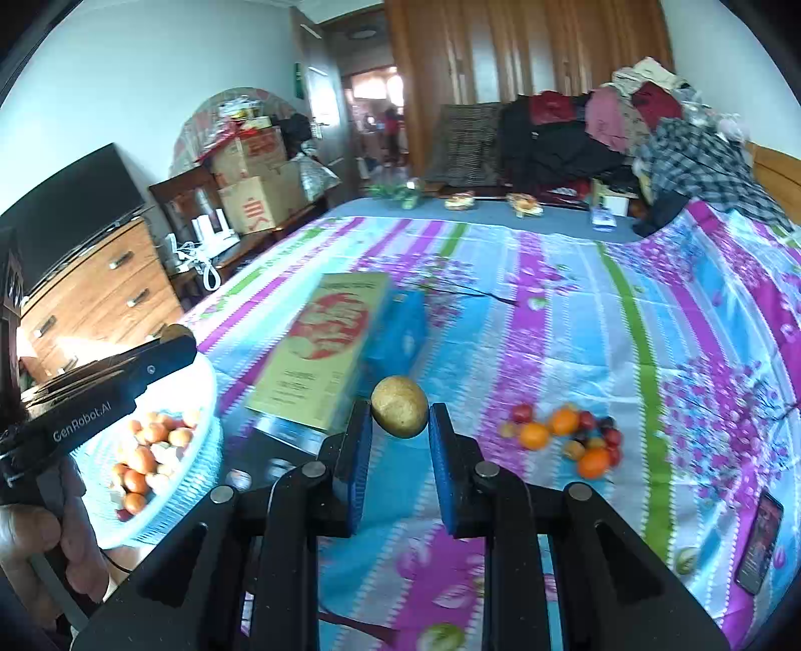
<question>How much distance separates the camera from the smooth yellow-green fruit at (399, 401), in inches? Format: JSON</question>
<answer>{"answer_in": 4.4}</answer>
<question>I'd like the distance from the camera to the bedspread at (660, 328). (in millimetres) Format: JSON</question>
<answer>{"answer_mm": 459}</answer>
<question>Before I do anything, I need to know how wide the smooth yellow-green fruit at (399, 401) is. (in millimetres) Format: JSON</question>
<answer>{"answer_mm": 21}</answer>
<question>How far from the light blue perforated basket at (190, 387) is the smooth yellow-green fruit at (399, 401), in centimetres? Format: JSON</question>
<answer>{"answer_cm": 45.0}</answer>
